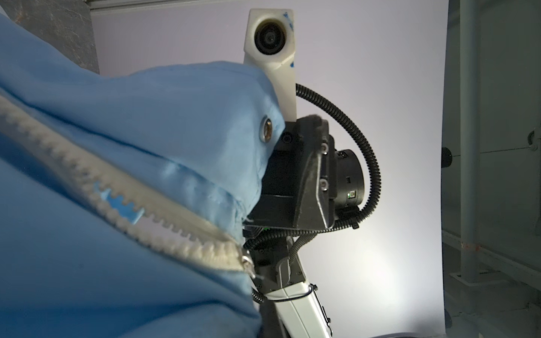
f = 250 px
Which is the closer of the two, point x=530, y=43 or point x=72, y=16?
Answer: Point x=72, y=16.
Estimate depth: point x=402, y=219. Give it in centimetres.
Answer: ~83.1 centimetres.
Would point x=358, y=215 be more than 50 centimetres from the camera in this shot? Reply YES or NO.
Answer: NO.
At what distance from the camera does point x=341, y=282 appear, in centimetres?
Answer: ~84.4 centimetres.
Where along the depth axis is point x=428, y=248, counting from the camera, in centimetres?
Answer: ~85.1 centimetres.
